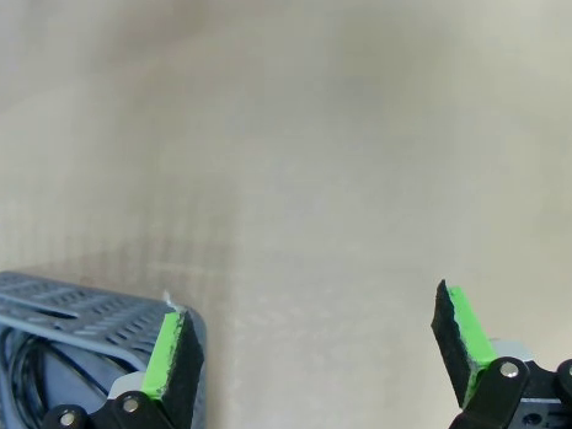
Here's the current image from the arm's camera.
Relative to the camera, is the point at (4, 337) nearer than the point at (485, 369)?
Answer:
No.
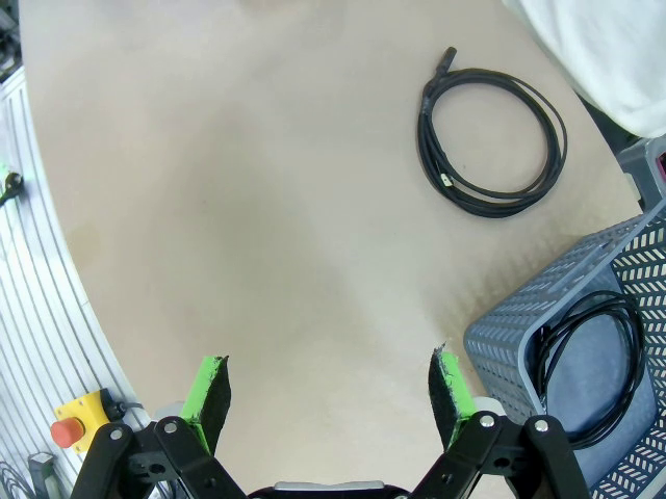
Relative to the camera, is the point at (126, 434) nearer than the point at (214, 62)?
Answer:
Yes.
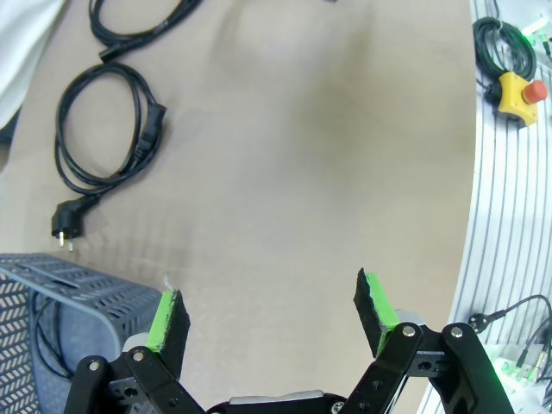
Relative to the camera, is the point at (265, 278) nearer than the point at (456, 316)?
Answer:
Yes.
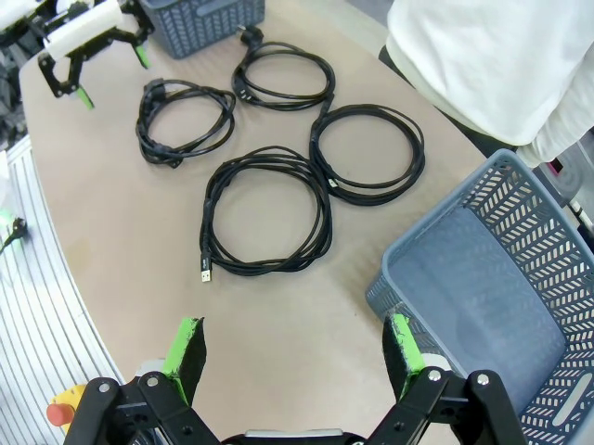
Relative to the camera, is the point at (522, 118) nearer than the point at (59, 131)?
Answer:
Yes.
